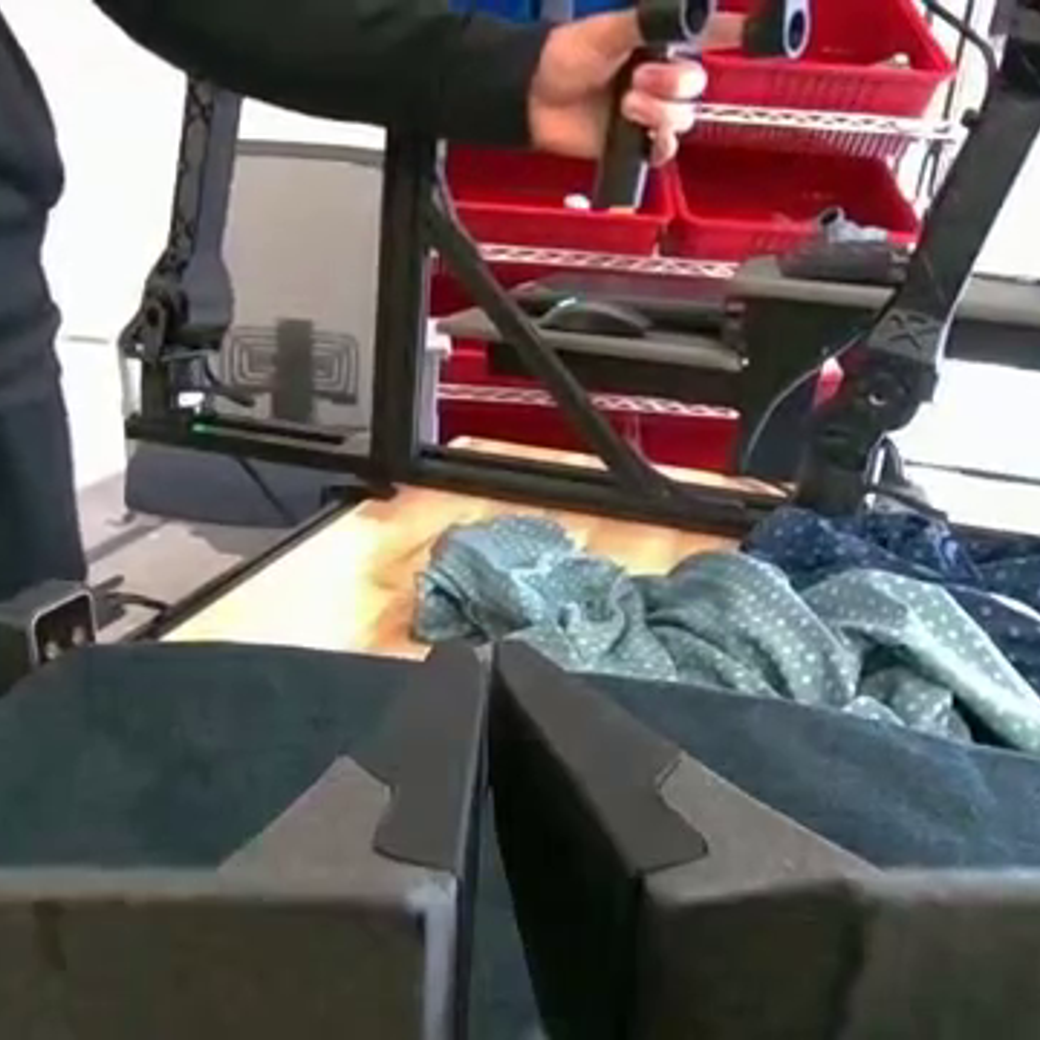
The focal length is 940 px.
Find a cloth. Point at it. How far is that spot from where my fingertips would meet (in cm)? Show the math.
Where the fingertips would meet: pixel (494, 680), depth ≈ 10.9 cm
Cloth: pixel (868, 648), depth ≈ 39.5 cm
Ahead = object depth − fingertip depth = 39.5 − 10.9 = 28.6 cm
Right of the fingertips ≈ 18.6 cm
Down from the fingertips ≈ 3.6 cm
Total distance = √(ahead² + right² + down²) = √(28.6² + 18.6² + 3.6²) = 34.3 cm
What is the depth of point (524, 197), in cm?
243.5
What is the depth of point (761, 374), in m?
1.021
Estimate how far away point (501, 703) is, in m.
0.090
